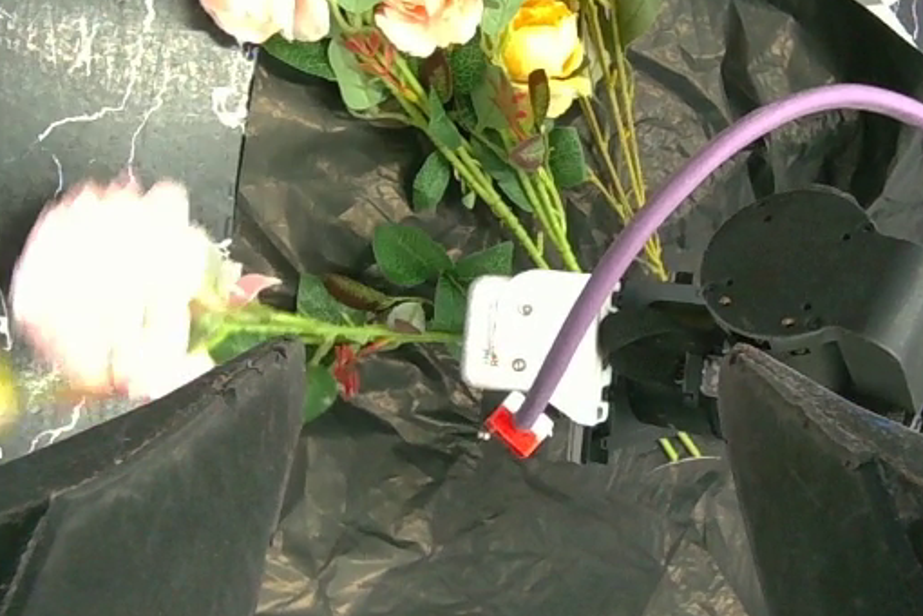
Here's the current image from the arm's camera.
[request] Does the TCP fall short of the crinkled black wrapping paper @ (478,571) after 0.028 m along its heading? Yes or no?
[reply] Yes.
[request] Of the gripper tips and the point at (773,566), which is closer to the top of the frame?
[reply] The gripper tips.
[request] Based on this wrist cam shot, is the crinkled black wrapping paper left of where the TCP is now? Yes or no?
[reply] Yes.
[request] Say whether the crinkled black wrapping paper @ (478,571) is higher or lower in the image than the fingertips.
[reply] Lower.
